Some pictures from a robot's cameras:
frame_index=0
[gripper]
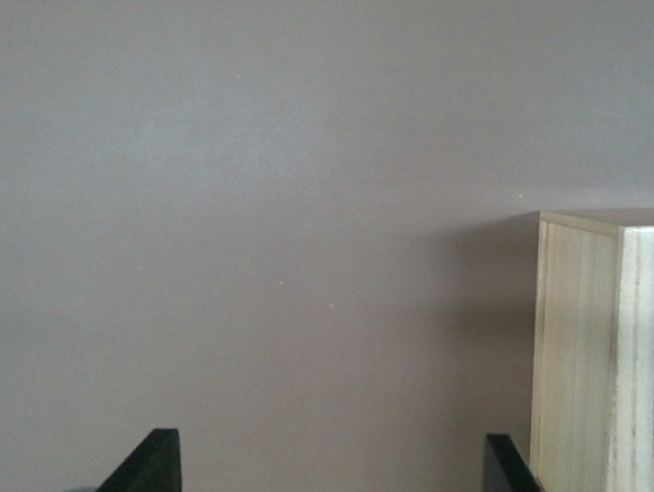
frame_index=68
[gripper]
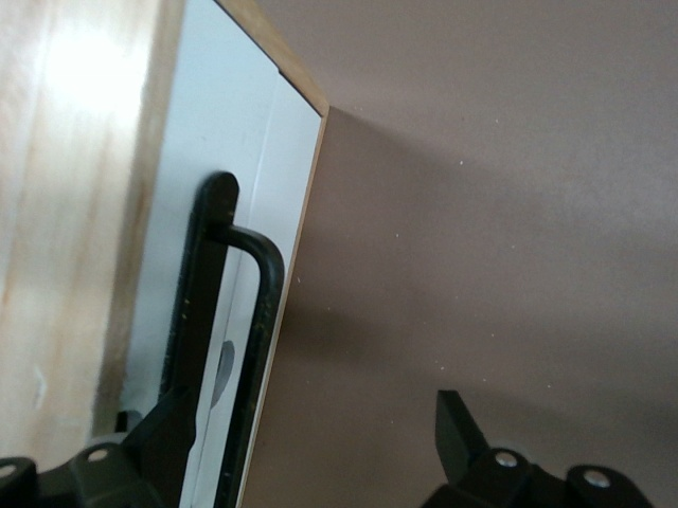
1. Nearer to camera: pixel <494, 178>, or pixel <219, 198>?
It looks like pixel <219, 198> is nearer.
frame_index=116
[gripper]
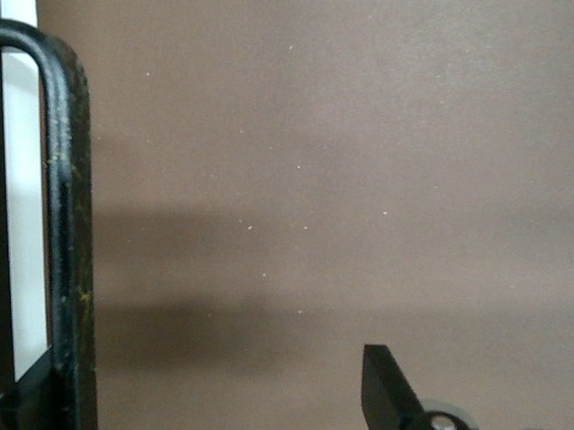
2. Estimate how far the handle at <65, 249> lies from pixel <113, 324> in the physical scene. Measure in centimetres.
My estimate is 19 cm.
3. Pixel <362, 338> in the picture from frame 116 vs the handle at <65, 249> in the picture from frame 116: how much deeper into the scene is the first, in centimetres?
Roughly 17 cm.
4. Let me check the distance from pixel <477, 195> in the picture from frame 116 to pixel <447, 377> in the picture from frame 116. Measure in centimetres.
Roughly 11 cm.
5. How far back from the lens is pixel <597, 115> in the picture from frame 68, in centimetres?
28 cm, roughly.
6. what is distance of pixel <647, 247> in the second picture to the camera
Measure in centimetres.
Roughly 28 cm.
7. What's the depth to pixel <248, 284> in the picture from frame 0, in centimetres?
Close to 64 cm.
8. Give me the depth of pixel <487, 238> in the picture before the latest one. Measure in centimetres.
The camera is 30 cm from pixel <487, 238> in the picture before the latest one.
